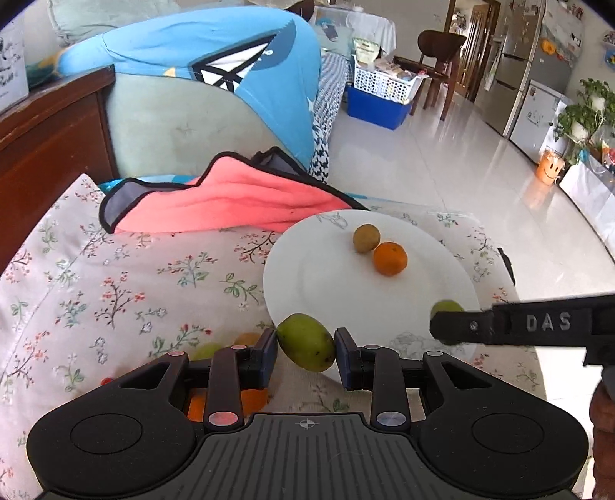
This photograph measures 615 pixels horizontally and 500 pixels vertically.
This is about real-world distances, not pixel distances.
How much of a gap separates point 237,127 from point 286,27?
0.144 metres

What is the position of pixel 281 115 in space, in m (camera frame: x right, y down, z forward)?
(-0.033, -0.182, 0.314)

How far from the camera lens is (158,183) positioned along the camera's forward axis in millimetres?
313

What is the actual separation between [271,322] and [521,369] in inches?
9.66

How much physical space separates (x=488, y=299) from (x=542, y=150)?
2382mm

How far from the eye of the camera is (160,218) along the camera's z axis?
27.3 centimetres

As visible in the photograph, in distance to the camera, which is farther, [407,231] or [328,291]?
[407,231]

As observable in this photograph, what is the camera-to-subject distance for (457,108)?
2585 millimetres

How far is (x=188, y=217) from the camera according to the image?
283 millimetres

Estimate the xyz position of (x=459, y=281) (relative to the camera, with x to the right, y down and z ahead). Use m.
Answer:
(0.154, 0.017, 0.264)

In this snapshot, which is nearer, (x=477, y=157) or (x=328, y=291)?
(x=328, y=291)

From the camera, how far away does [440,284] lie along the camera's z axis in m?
0.266

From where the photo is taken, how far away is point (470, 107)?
2.823 m

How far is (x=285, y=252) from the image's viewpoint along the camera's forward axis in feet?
0.855

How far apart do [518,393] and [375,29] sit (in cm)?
244.2

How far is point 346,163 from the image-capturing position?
3.740 ft

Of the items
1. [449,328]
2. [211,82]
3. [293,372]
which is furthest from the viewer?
[211,82]
